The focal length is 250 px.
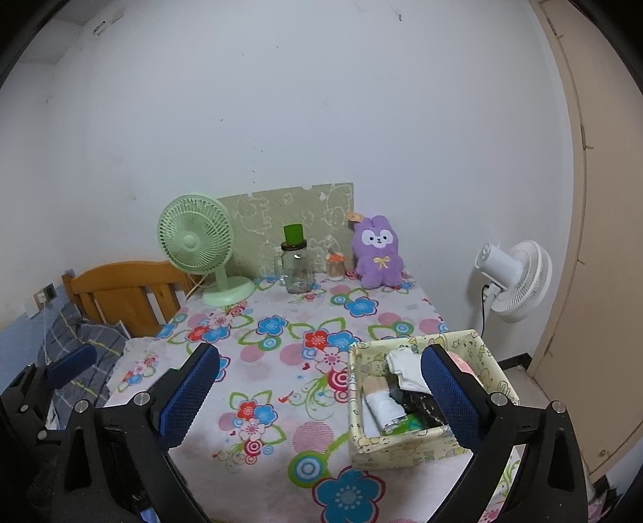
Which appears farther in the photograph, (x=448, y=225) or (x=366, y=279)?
(x=448, y=225)

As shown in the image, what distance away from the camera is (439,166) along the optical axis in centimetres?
67.8

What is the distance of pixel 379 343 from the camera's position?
12.85 inches

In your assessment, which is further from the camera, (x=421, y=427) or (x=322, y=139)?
(x=322, y=139)

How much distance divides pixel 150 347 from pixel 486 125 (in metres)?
1.232

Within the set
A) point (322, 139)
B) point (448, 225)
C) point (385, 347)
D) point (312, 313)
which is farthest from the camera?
point (448, 225)

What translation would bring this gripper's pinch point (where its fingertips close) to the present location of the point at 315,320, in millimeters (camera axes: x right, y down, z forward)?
(-10, 65, 439)

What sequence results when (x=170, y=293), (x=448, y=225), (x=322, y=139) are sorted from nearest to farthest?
(x=322, y=139), (x=448, y=225), (x=170, y=293)

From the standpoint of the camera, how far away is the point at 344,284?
72.1 cm

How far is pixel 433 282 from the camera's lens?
0.838 m

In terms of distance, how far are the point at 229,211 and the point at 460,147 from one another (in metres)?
0.798

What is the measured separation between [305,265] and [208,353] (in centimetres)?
58.4

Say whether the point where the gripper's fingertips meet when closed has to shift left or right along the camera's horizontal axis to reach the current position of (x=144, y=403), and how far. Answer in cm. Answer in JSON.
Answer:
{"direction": "left", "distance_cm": 6.4}

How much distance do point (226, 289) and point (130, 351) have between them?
0.409 metres

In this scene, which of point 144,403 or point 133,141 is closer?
point 144,403

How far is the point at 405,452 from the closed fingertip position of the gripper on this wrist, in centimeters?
18.8

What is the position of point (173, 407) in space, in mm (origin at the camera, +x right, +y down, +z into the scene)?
(-51, 46, 66)

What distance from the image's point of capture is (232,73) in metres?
0.554

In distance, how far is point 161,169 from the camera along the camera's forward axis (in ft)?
2.221

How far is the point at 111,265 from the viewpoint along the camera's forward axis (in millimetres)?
781

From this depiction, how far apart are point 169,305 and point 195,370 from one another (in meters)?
0.942

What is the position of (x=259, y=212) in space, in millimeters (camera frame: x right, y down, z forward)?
(-192, -201, 753)

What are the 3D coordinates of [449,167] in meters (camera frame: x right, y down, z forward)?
(0.427, -0.354, 0.678)

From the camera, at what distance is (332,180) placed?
711 millimetres

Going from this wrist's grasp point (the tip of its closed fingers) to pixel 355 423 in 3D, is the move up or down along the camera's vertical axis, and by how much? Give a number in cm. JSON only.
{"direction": "down", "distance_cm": 11.1}

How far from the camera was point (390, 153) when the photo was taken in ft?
2.200

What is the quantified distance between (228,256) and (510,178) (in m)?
1.003
